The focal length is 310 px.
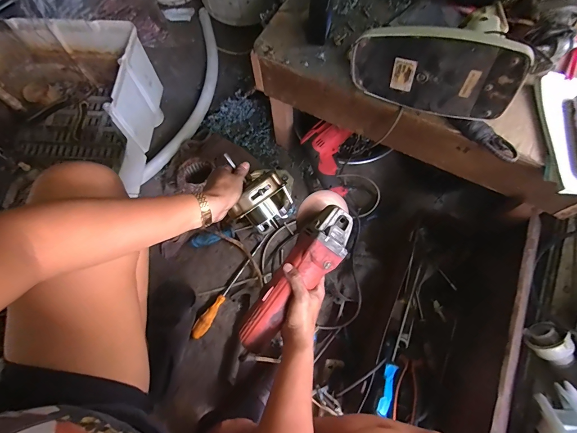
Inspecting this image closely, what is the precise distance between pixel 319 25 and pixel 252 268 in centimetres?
53.2

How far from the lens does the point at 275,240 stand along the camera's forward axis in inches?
30.75

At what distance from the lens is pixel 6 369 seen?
0.406 m

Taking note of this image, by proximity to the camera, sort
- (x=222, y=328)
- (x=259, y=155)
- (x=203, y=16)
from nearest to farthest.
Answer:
(x=222, y=328), (x=259, y=155), (x=203, y=16)

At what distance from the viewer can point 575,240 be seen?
0.566 m

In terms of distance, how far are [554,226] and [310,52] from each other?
21.63 inches

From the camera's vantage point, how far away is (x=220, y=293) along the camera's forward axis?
734mm

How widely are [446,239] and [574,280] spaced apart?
0.220 meters

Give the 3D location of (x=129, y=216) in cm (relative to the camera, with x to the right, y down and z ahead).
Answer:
(-18.6, 0.0, 35.8)

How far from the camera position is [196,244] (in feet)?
2.474

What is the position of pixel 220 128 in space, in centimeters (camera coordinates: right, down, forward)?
(-19.9, -26.0, 90.3)

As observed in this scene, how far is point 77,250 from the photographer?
1.058 ft

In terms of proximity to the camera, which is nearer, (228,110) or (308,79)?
(308,79)

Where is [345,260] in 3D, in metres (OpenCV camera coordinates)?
(0.133, 0.102, 0.711)

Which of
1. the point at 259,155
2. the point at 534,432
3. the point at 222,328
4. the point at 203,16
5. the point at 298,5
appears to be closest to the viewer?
the point at 534,432

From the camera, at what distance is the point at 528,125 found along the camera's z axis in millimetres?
500

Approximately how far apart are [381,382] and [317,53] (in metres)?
0.614

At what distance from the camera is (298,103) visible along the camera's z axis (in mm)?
644

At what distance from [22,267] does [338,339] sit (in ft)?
1.925

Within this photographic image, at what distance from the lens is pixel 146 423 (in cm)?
38.0

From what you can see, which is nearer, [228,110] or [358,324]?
[358,324]

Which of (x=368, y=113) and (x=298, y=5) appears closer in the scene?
(x=368, y=113)

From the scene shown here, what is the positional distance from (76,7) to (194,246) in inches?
34.19
